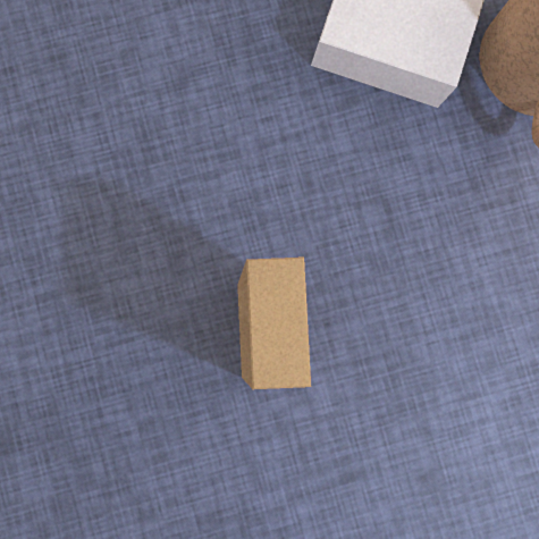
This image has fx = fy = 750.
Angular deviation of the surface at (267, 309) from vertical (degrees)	90
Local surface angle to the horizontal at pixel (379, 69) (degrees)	90
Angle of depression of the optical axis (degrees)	83
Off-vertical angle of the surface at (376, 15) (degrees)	90
